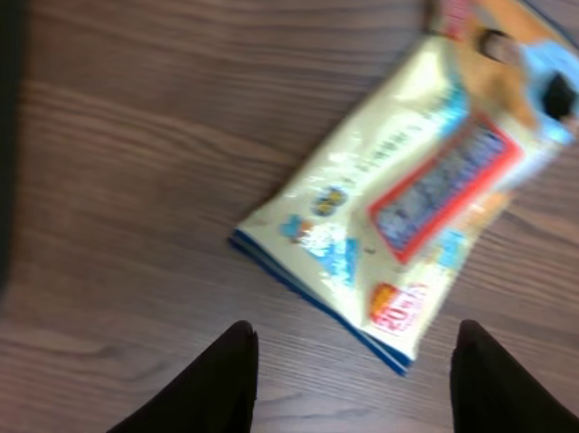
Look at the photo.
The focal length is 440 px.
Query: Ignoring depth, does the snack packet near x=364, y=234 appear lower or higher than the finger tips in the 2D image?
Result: The snack packet near x=364, y=234 is higher in the 2D image.
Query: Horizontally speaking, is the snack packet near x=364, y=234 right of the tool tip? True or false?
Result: true
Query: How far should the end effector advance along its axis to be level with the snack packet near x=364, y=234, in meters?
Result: About 0.141 meters, forward only.
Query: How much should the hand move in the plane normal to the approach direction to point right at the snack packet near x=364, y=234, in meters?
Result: Go 0.011 meters right and 0.060 meters down.
